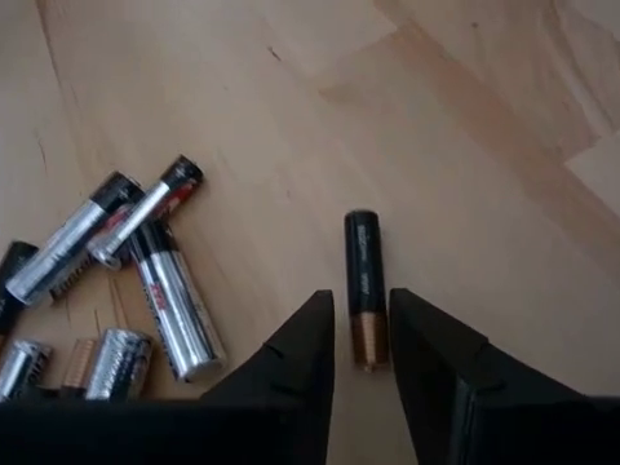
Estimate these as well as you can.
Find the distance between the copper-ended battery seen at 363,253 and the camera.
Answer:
Approx. 11.3 centimeters
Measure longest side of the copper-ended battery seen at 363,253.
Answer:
Approx. 4.3 centimeters
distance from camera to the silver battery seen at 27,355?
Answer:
Approx. 12.1 centimeters
